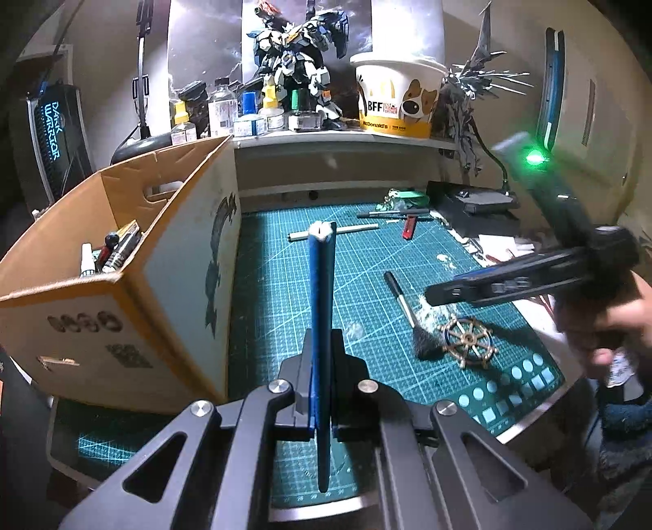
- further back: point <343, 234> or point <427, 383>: point <343, 234>
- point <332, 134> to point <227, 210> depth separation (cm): 8.3
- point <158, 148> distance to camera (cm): 33.2
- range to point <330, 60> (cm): 33.6
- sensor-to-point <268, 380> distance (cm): 20.2
